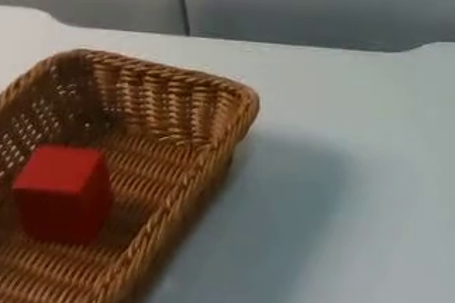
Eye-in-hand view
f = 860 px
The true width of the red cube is 72mm.
